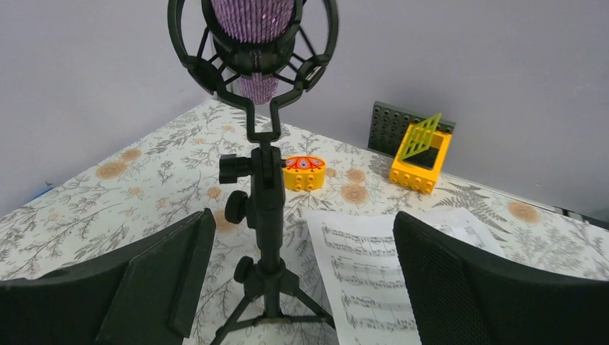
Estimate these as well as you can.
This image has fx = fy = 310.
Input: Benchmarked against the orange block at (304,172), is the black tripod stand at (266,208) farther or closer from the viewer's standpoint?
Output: Closer
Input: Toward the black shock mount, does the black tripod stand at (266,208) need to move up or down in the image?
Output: Up
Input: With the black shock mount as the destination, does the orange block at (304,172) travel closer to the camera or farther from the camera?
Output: Closer
